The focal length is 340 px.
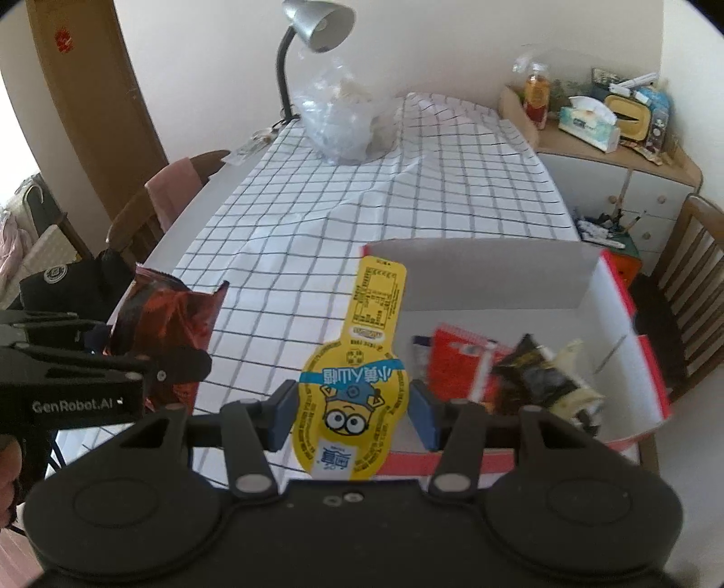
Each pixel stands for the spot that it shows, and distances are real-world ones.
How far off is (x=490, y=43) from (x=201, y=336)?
1082 millimetres

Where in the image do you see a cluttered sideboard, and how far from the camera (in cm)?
[581,172], 65.2 cm

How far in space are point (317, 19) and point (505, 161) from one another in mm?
523

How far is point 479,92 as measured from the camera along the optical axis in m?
0.847

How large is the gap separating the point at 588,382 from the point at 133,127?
9.690 ft

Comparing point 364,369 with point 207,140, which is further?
point 207,140

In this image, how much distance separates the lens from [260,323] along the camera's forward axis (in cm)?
44.3

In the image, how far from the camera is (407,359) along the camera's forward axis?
0.379 meters

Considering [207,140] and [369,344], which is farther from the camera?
[207,140]

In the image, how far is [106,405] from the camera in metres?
0.099

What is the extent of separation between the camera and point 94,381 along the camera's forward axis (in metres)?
0.096

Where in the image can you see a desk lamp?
(316, 27)

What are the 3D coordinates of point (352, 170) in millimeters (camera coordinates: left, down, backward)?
(7, -296, -682)

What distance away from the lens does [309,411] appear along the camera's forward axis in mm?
137

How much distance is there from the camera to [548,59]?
65.0cm

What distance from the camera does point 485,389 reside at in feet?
0.965

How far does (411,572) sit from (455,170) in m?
0.715

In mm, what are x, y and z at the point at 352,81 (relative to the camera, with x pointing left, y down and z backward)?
(7, -499, -622)

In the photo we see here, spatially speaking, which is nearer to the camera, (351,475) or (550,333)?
(351,475)

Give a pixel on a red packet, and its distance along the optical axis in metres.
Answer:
(457, 367), 0.318 metres

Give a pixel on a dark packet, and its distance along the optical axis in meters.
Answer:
(538,375), 0.264 meters

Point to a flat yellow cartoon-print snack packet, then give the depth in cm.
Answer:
(357, 380), 14.4 cm
